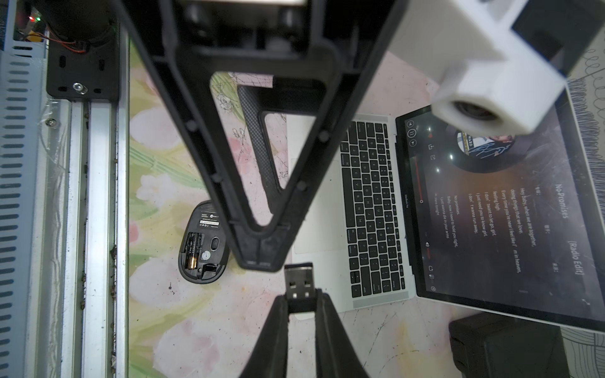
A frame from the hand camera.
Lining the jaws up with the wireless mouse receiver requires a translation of 0.1 inches left and 0.6 inches up.
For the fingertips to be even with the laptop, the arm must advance 9.8 inches.
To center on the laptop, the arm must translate right.
